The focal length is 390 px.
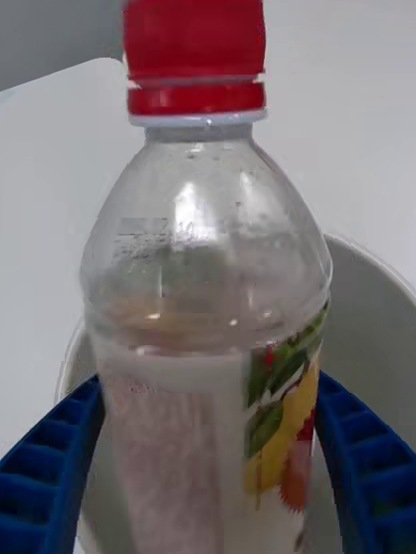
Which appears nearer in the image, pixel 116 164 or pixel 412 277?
pixel 412 277

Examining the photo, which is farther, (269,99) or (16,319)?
(269,99)

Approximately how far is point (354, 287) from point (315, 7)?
24.58 inches

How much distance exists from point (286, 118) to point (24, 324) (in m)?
0.442

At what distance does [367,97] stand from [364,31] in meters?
0.151

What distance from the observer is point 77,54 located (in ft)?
3.631

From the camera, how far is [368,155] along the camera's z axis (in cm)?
52.9

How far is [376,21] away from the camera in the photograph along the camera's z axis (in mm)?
638

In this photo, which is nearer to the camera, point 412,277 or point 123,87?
point 412,277

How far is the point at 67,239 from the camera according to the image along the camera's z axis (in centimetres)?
48.5

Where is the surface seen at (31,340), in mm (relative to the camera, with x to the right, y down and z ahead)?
(-198, 71, 436)

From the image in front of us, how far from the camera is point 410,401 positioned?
242 millimetres

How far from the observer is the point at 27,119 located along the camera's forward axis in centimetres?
56.4

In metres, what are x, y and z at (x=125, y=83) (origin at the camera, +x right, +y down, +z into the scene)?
(-0.126, -0.298, 0.589)

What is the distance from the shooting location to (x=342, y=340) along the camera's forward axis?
0.299m

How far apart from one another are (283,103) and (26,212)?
391mm

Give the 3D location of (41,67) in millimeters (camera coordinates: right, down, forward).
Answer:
(-480, -605, 1097)

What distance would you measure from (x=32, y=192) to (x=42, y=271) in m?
0.119

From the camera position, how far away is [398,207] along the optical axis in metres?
0.497

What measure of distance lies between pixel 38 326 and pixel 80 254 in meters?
0.098

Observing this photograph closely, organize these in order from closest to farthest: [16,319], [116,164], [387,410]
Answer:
[387,410], [16,319], [116,164]

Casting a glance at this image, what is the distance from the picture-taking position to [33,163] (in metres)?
0.532

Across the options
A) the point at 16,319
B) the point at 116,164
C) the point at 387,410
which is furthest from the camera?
the point at 116,164
